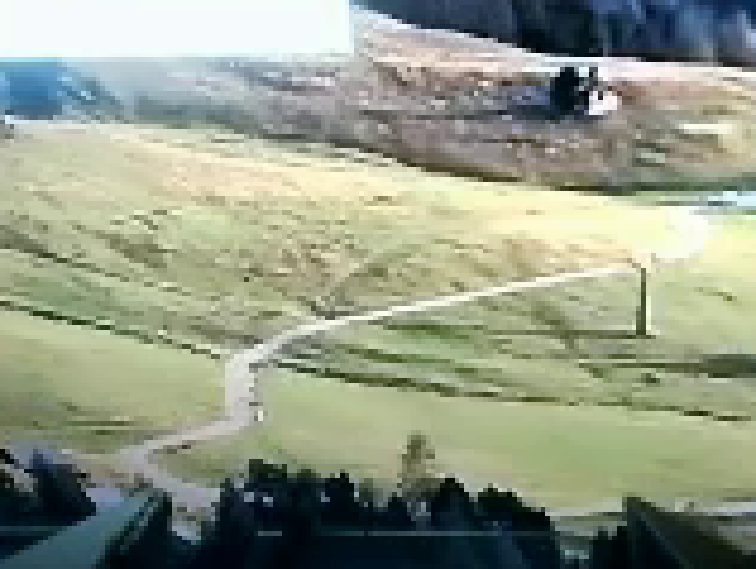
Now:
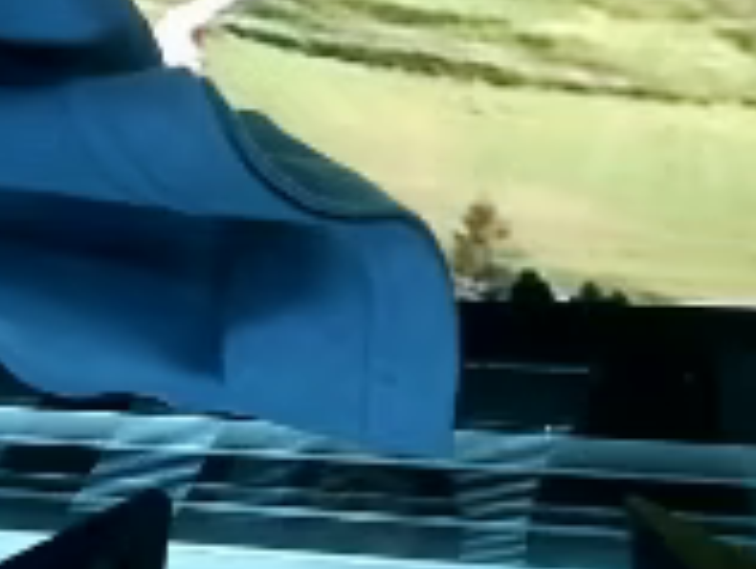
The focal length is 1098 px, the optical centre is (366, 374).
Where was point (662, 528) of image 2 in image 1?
on the gripper
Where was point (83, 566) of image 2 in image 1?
on the gripper
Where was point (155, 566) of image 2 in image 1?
on the gripper
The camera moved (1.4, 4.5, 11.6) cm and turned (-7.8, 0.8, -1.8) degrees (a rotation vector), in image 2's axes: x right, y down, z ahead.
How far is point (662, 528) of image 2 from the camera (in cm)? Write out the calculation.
In image 1: it moves with the camera, so can't triangulate
Estimated depth ≈ 15.4 cm
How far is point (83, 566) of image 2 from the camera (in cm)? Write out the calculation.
In image 1: it moves with the camera, so can't triangulate
Estimated depth ≈ 13.4 cm
